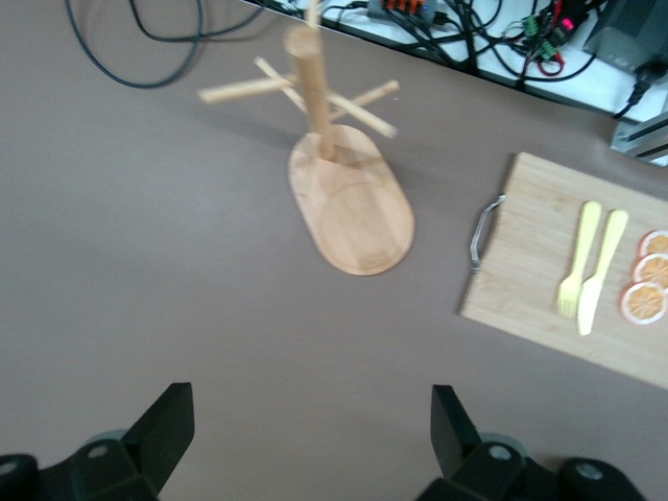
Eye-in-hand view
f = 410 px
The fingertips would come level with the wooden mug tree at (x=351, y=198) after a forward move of 41.1 cm.
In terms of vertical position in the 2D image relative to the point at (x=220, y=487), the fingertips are further up.
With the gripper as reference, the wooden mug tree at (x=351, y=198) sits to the right.
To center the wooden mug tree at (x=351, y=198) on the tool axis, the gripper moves 2.9 cm right and 10.5 cm up.
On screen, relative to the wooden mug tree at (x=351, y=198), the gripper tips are lower.
